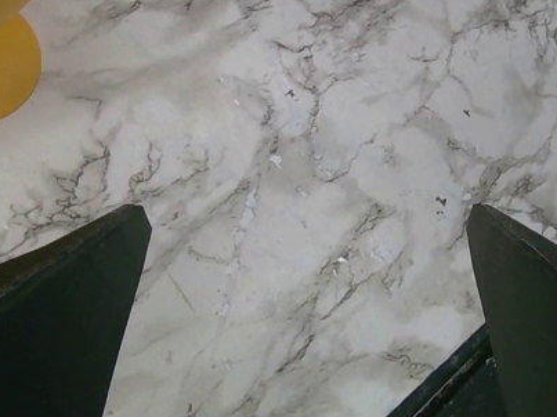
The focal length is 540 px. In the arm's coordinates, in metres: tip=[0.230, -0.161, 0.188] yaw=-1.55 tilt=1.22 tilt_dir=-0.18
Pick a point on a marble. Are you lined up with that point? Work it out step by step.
Marble: pixel (277, 72)
Going straight down, the gripper lands at: (170, 267)
Offset right in the image: about 0.058 m
Offset up in the image: about 0.128 m
Image right, in the arm's axes = (cos(yaw), sin(yaw)) = (cos(-1.55), sin(-1.55)) = (0.021, -1.000)
Image up, in the arm's axes = (-sin(yaw), cos(yaw)) = (1.000, 0.021)
Move = offset right * image right + offset up * image up = 0.058 * (0.021, -1.000) + 0.128 * (1.000, 0.021) = (0.129, -0.055) m
Target = tip + move = (0.230, -0.161) + (0.129, -0.055) = (0.359, -0.216) m
Distance to move = sqrt(0.129^2 + (-0.055)^2) = 0.140 m
Lined up (within 0.02 m)? 0.140 >= 0.02, so no
